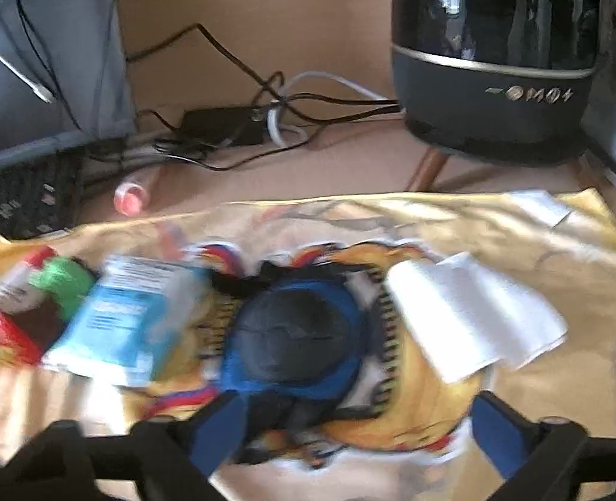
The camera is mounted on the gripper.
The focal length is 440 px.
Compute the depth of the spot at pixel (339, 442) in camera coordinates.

~237 mm

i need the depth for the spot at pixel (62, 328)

~314 mm

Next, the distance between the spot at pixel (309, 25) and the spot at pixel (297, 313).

~406 mm

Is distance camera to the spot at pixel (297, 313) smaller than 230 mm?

nope

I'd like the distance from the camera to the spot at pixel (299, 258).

~374 mm

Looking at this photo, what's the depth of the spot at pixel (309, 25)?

~524 mm

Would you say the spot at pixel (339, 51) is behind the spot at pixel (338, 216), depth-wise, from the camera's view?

yep

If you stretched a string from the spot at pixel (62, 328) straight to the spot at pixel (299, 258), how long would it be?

~204 mm

